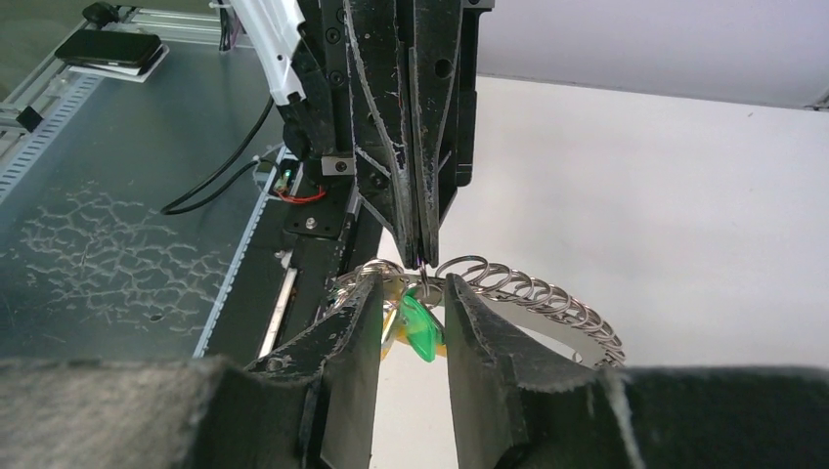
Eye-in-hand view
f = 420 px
L/R offset to the green key tag ... 0.003 m to the right
